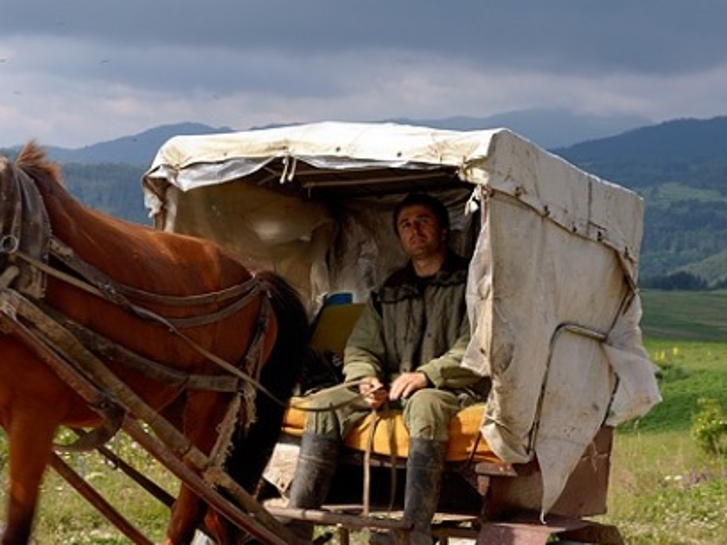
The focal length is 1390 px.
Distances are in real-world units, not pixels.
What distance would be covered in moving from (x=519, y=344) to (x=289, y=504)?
1434 millimetres

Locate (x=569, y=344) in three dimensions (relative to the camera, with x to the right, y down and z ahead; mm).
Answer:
(976, 345, 6808)

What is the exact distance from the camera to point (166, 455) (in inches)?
233

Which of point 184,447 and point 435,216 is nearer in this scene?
point 184,447

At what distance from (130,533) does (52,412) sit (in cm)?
127

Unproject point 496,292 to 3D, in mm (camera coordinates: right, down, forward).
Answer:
(580, 91, 6244)

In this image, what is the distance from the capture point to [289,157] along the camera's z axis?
6.85 meters

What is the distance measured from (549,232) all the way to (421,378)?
2.97 feet

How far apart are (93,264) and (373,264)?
9.09ft

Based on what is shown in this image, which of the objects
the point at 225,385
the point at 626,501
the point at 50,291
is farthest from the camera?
the point at 626,501

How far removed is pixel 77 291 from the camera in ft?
18.3

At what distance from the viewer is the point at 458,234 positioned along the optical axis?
25.3ft

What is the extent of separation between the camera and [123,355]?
18.7ft

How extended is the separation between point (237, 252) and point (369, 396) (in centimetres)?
150

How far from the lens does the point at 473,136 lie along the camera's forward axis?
20.3ft

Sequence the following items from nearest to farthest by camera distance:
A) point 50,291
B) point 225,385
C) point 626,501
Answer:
point 50,291 → point 225,385 → point 626,501

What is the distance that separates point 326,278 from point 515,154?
7.44ft

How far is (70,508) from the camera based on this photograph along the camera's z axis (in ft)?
31.2

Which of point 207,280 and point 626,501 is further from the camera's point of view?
point 626,501

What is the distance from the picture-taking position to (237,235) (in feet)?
26.0

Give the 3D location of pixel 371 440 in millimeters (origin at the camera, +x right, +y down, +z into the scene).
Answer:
(36, 814, 6781)

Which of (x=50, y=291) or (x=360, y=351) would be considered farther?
(x=360, y=351)

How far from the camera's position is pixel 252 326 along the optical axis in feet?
22.5
